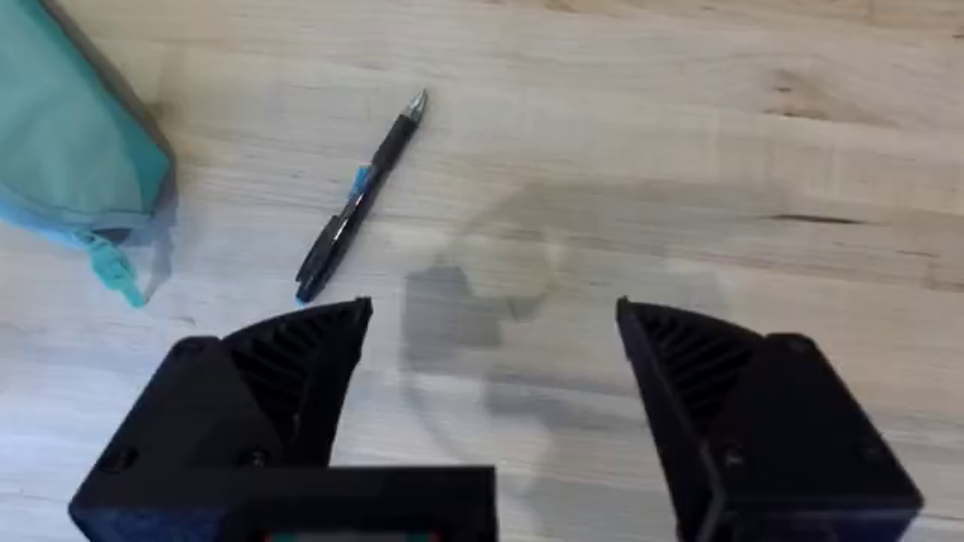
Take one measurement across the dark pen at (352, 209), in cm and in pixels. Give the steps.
Real size ≈ 14.7 cm
Edge pixels: (298, 300), (424, 91)
Apparent size = √((424 - 298)² + (300 - 91)²) = 244 px
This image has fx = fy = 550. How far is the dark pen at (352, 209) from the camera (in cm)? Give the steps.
Distance = focal length · real size / apparent size = 550 · 14.7 / 244 = 33.1 cm
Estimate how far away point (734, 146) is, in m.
0.327
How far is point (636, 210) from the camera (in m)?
0.331
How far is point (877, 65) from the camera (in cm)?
32.2
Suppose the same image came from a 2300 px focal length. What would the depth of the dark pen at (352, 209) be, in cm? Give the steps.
Distance = focal length · real size / apparent size = 2300 · 14.7 / 244 = 138.6 cm
